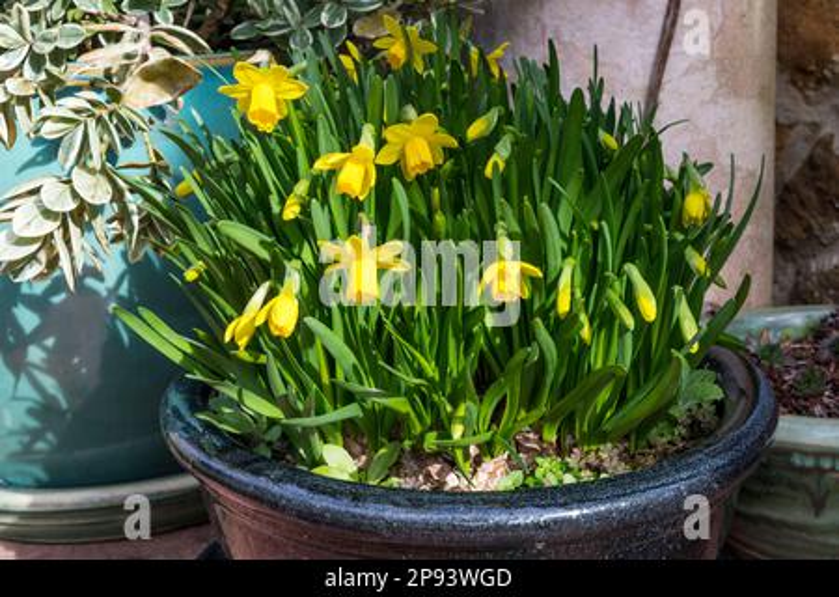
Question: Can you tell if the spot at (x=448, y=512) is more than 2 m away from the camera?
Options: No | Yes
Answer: No

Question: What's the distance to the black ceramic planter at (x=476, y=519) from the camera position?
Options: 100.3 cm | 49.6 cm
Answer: 100.3 cm

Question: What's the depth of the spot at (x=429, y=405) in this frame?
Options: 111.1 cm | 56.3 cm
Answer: 111.1 cm

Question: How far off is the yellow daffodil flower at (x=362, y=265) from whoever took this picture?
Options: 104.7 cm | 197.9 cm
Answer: 104.7 cm

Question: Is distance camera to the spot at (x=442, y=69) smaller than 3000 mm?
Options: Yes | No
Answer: Yes

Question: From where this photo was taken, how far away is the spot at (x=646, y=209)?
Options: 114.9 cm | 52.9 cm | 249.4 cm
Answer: 114.9 cm

